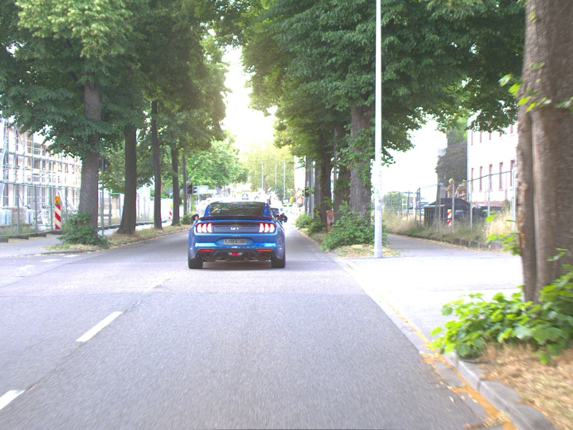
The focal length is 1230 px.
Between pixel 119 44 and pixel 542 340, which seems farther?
pixel 119 44

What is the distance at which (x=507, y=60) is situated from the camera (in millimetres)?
35385

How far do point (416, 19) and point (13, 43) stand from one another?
13.5m

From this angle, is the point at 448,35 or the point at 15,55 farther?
the point at 15,55

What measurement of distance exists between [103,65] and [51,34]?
16.3ft

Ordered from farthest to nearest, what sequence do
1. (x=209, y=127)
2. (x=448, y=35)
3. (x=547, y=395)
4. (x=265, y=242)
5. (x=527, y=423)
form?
(x=209, y=127)
(x=448, y=35)
(x=265, y=242)
(x=547, y=395)
(x=527, y=423)

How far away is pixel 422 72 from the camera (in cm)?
3292

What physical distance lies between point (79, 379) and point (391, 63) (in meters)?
20.7

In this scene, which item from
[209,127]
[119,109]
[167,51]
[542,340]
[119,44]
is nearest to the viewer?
[542,340]

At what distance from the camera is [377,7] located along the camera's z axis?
32078 millimetres

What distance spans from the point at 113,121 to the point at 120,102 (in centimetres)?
67

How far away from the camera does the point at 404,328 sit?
1350cm

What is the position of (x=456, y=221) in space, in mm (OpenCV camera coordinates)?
(6889, 248, 49859)

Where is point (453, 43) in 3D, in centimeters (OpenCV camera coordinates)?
(441, -449, 3238)

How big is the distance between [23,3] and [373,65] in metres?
11.0

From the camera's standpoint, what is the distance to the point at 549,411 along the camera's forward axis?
26.0 ft

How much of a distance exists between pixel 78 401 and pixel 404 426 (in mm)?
2376

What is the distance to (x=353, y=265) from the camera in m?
25.7

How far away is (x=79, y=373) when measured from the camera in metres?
10.2

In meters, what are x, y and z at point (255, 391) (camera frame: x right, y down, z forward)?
(-0.23, 1.31, 9.15)

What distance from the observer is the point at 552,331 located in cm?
944

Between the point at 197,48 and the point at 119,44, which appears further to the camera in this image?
the point at 197,48

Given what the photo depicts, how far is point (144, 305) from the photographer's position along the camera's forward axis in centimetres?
1595
